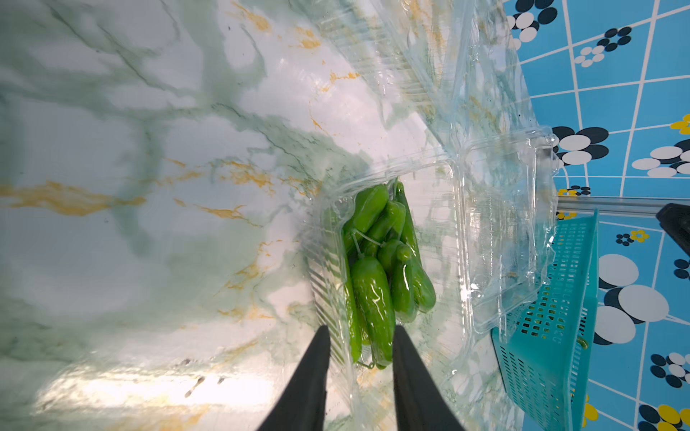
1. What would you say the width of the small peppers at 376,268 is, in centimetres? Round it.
About 2 cm, judging by the image.
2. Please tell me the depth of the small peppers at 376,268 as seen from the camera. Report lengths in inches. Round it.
Looks like 6 in.
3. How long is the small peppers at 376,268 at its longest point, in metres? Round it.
About 0.07 m.
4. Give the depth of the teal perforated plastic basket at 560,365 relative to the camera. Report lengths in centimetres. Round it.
Roughly 30 cm.
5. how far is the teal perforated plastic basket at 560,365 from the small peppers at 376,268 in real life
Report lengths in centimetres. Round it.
I'd say 32 cm.
